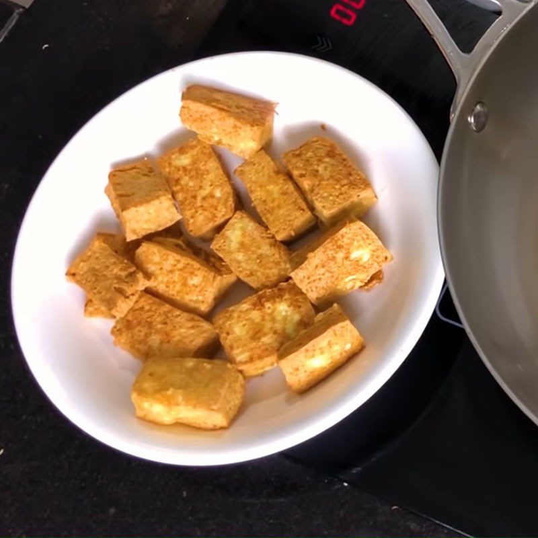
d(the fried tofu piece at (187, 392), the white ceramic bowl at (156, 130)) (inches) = 5.5
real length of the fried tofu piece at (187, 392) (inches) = 1.9
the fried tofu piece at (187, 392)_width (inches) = 1.2
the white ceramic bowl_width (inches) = 8.2
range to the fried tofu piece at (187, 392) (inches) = 20.1
